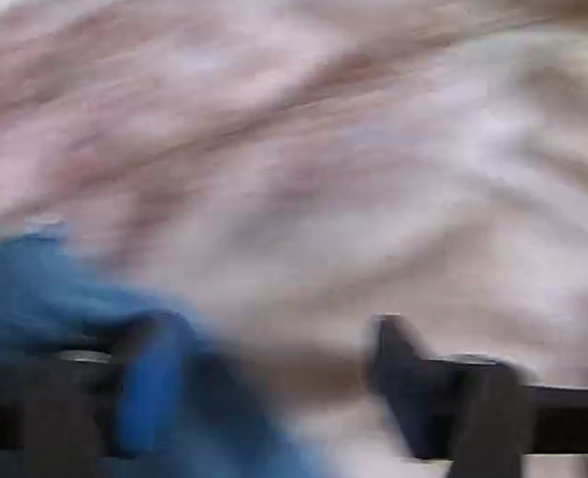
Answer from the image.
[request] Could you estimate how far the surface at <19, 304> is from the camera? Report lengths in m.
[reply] 0.147 m
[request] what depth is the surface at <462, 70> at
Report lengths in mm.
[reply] 234 mm
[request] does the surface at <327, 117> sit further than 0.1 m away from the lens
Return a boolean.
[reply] True
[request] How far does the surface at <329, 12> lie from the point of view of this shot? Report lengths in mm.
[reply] 249 mm
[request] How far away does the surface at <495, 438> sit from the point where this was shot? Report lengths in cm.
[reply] 7.6 cm
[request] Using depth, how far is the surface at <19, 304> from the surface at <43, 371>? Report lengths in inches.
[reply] 2.6 in
